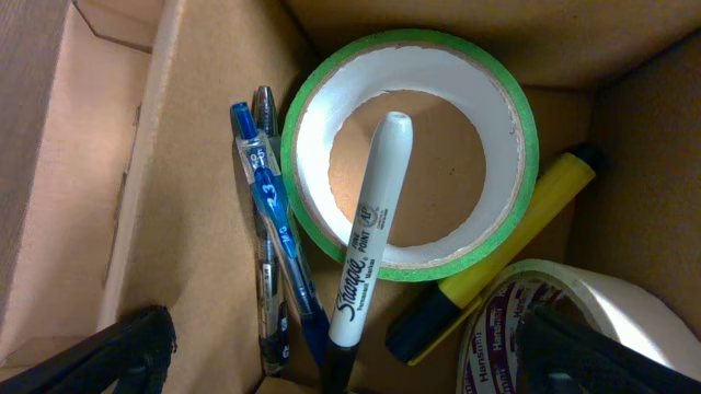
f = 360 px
> In image coordinates where x increases rightward, what sign, negative or positive, does the horizontal displacement from the white tape roll at column 621, row 311 to the yellow highlighter at column 451, row 299 have?
Negative.
> With the camera turned upside down around its lens axis, which side of the white tape roll at column 621, row 311 would the yellow highlighter at column 451, row 299 be on, left or right?
Right.
> First claim: the yellow highlighter at column 451, row 299 is not nearer the camera than the white tape roll at column 621, row 311. Second claim: the white tape roll at column 621, row 311 is not nearer the camera than the yellow highlighter at column 451, row 299. Which is mistaken, the second claim or the first claim?
The second claim.
